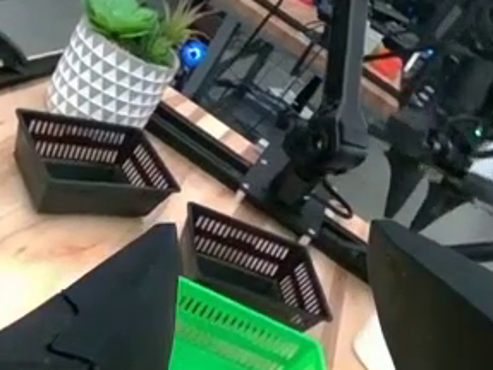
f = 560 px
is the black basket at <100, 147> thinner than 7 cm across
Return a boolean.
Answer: False
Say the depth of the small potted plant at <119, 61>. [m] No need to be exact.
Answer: Roughly 0.63 m.
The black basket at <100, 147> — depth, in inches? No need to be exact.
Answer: It's 25 in away.
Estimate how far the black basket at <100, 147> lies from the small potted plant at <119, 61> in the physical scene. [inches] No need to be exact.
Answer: Roughly 4 in.
